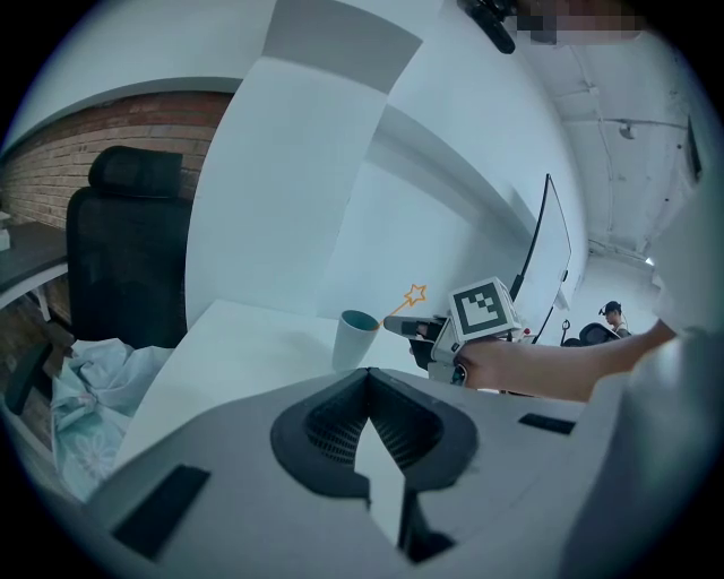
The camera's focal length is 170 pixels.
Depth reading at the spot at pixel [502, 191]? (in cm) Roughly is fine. 62 centimetres
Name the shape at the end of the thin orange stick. A star
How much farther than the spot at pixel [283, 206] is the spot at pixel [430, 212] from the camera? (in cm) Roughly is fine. 33 centimetres
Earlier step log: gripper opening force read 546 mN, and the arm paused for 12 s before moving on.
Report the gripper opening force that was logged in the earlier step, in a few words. 546 mN
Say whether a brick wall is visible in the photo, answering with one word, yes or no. Yes
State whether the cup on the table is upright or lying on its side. Upright
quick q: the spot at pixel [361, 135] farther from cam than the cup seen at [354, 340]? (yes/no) Yes
